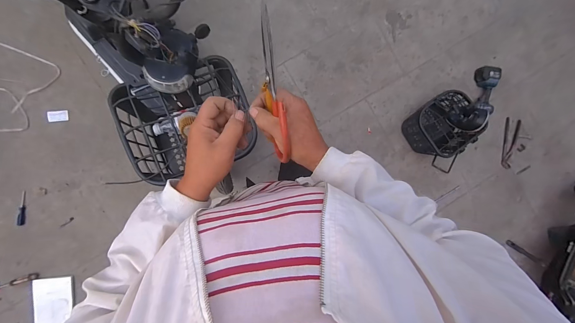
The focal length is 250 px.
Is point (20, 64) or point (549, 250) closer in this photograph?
point (20, 64)

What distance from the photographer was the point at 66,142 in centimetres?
129.6

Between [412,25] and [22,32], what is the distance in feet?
6.766

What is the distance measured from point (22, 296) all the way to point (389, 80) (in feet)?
7.316

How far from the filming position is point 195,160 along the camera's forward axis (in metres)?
0.323

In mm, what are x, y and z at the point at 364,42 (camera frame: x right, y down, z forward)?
(452, -699, 1474)

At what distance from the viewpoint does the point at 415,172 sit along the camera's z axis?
1513 millimetres

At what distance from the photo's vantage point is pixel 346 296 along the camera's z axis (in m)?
0.188

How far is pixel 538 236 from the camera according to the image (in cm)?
163.6

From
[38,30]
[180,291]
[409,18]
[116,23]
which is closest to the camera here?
[180,291]

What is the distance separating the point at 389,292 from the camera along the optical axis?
0.188 m

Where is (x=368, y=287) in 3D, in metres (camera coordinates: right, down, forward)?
(0.061, 0.096, 0.192)

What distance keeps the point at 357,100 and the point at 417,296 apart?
1.392m

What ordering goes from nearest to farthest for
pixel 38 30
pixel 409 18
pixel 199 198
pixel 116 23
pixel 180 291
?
pixel 180 291 < pixel 199 198 < pixel 116 23 < pixel 38 30 < pixel 409 18

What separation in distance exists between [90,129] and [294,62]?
45.29 inches

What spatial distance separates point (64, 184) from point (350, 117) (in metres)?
1.549

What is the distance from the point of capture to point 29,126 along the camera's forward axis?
126.8 centimetres

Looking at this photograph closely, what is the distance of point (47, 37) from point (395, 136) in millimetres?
1894

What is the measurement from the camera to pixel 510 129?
5.238ft

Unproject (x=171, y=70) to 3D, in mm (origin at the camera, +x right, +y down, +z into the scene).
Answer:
(-264, -206, 571)

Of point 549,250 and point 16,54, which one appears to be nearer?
point 16,54

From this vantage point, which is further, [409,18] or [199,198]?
[409,18]

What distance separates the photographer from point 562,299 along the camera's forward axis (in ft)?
4.630
